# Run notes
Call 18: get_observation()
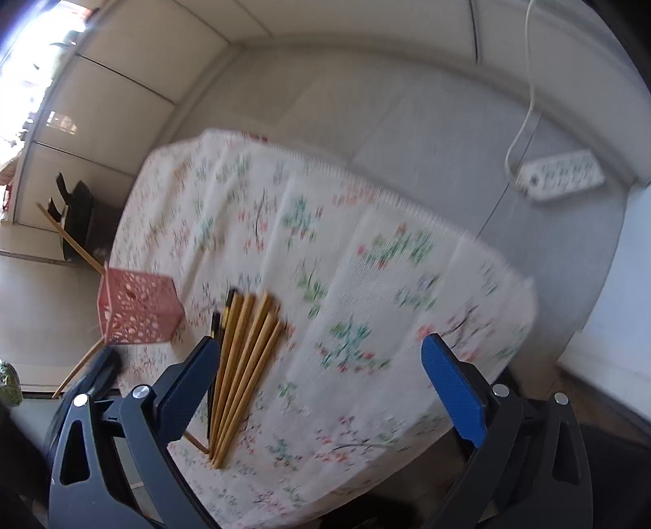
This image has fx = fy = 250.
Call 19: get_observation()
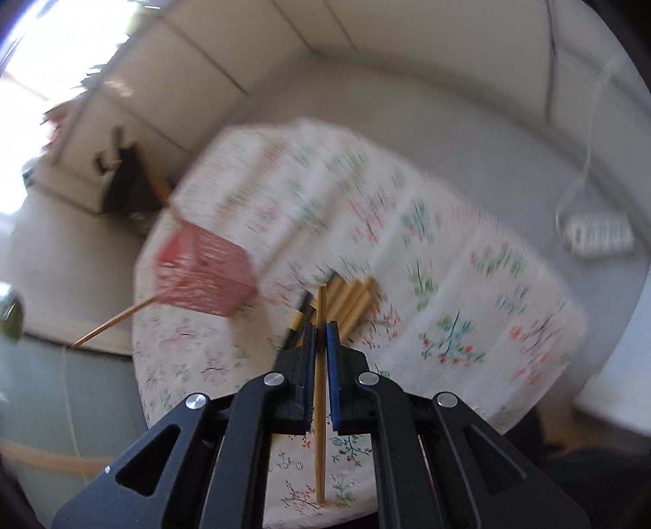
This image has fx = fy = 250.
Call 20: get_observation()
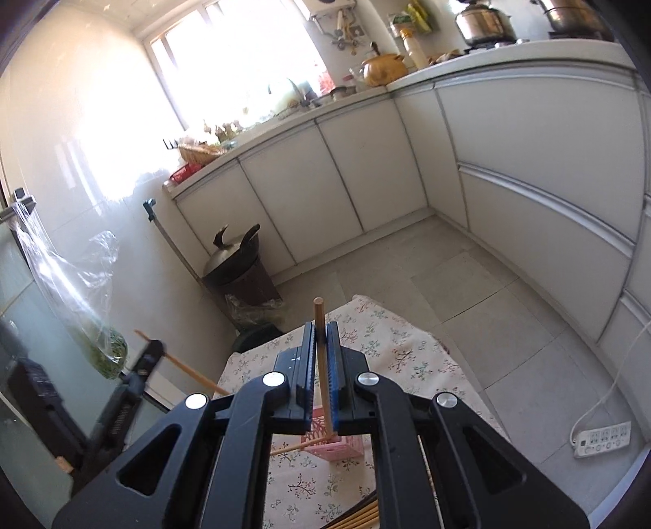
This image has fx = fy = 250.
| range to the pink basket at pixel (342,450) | 12.3 inches |
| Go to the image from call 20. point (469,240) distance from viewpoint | 41.4 inches |
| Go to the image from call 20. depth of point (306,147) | 42.4 inches |
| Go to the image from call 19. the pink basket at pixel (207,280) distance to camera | 9.5 inches |
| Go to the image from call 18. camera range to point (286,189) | 8.7 inches |
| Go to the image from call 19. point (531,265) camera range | 6.3 inches |
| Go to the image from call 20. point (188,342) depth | 33.0 inches |
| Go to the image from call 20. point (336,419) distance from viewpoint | 2.7 inches |
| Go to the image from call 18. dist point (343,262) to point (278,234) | 2.7 inches |
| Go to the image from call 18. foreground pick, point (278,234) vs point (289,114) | point (278,234) |
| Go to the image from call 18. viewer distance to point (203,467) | 9.8 inches |
